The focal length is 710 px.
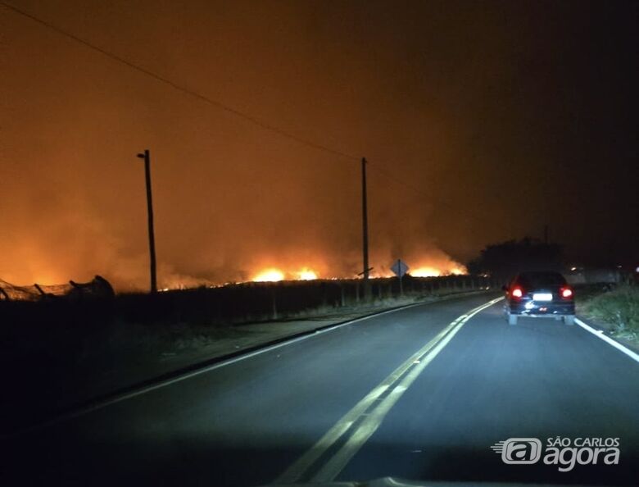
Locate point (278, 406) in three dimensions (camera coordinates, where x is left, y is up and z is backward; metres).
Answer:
(0.59, -2.31, -10.07)

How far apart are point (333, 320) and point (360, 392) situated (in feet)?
59.7

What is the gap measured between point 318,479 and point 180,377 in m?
7.18

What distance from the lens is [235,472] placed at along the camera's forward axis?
6.81 m

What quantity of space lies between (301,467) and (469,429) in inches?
97.6

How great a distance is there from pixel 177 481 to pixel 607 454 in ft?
14.1

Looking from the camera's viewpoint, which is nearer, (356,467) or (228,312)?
(356,467)

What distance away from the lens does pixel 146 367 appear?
1495 centimetres

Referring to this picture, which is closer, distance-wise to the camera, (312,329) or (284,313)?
(312,329)

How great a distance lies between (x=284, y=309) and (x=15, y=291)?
18.4 metres

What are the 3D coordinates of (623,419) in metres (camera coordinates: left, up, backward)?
(-3.78, -2.19, -8.85)

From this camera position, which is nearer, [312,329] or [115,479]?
[115,479]

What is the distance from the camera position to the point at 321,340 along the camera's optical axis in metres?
19.9

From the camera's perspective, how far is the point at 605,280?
70875mm

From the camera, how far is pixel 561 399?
1022 cm

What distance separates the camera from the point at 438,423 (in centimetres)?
872

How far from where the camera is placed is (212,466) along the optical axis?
23.1 feet

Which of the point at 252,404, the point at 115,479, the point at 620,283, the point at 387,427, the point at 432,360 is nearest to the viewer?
the point at 115,479

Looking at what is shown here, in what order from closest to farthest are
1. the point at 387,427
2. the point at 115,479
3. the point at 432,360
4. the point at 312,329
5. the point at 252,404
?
1. the point at 115,479
2. the point at 387,427
3. the point at 252,404
4. the point at 432,360
5. the point at 312,329

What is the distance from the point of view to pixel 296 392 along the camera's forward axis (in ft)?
36.7

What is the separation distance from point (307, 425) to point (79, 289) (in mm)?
18410

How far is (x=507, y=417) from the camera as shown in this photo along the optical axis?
9.04 metres

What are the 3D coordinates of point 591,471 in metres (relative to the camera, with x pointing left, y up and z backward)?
(-2.59, -2.16, -6.75)
